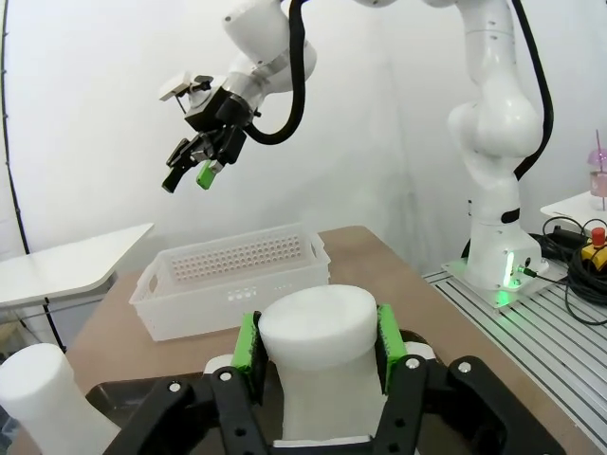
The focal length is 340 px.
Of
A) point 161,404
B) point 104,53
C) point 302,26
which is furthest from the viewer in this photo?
point 104,53

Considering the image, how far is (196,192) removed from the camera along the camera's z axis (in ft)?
4.45

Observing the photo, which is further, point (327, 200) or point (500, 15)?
point (327, 200)

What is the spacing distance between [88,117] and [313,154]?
98.1 centimetres

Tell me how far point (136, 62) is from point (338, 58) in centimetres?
83.2

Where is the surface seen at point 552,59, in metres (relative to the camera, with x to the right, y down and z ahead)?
(1.253, -0.868, 1.237)

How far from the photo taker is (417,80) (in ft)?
4.34

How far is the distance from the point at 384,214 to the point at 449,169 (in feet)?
1.21

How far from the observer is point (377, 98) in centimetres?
133.8

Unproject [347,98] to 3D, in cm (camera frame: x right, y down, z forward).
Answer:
(18.2, -54.8, 132.9)

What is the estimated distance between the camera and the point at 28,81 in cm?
110.2

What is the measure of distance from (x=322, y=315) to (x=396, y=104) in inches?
55.05

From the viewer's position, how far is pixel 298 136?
134.9 cm

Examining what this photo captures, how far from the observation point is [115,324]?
0.51 meters

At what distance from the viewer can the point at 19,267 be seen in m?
0.96

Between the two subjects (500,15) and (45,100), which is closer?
(500,15)

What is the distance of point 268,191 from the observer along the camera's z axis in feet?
4.57

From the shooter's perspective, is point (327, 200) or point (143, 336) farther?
point (327, 200)

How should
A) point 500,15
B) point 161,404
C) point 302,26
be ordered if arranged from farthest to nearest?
point 500,15 > point 302,26 > point 161,404

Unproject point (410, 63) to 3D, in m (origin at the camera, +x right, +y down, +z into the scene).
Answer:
(0.458, -0.719, 1.302)

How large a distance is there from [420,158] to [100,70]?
1.44m

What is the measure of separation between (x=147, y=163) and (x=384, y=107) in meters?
1.01

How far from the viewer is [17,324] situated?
1.50 metres
